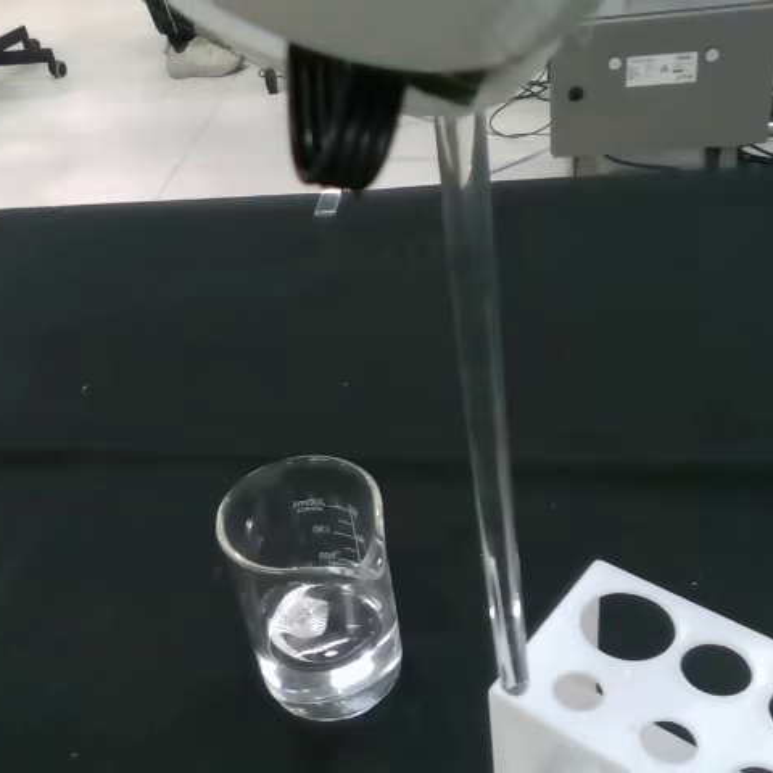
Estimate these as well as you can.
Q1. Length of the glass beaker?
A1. Probably 11.3cm.

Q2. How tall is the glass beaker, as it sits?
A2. It stands 10.0cm high.

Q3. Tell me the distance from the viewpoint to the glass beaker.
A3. Approximately 44.1cm.

